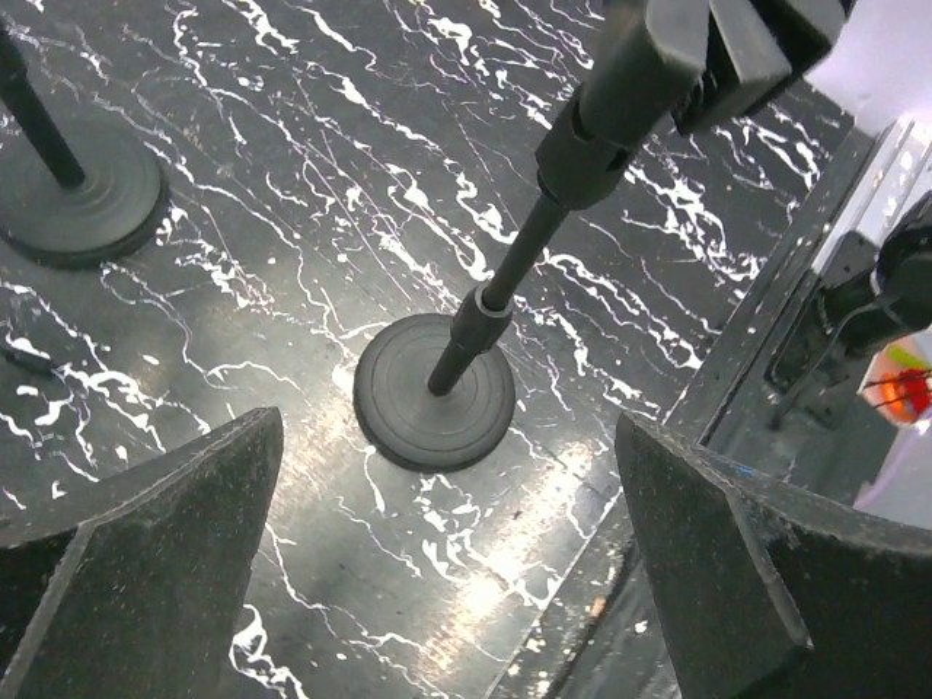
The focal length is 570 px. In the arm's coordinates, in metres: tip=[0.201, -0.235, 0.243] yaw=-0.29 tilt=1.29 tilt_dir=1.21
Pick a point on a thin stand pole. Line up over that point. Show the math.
Thin stand pole: at (40, 120)
Going straight down, the gripper lands at: (371, 524)
Error right in the image ≈ -0.206 m
Error up in the image ≈ 0.204 m
Image right, in the arm's axes = (cos(yaw), sin(yaw)) = (cos(-0.29), sin(-0.29)) = (0.958, -0.286)
Image up, in the arm's axes = (-sin(yaw), cos(yaw)) = (0.286, 0.958)
Move = error right · image right + error up · image up = -0.206 · (0.958, -0.286) + 0.204 · (0.286, 0.958) = (-0.139, 0.254) m
Goal = tip + move = (0.201, -0.235) + (-0.139, 0.254) = (0.062, 0.019) m
Length of the move = √((-0.139)² + 0.254²) = 0.290 m
Lined up already (within 0.02 m)? 0.290 ≥ 0.02, so no
